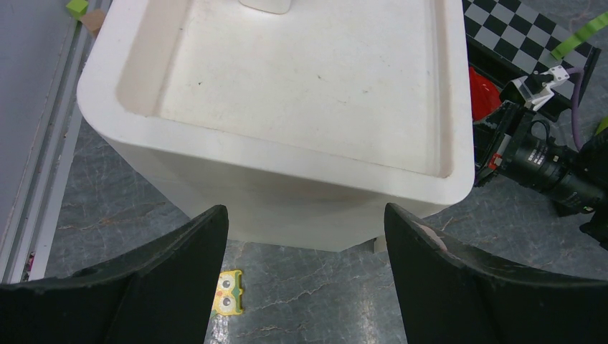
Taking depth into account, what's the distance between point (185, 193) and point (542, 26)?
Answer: 645 mm
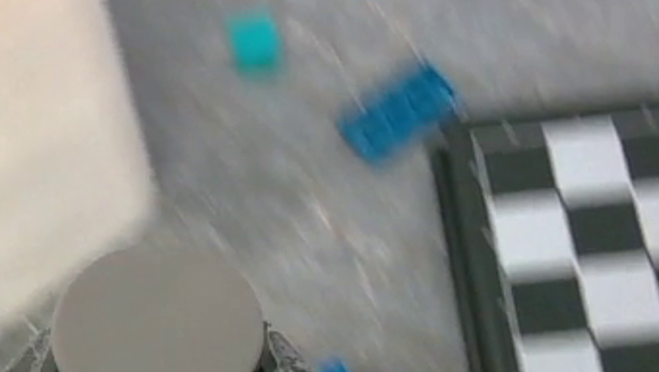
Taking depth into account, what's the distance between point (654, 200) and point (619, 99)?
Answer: 56 mm
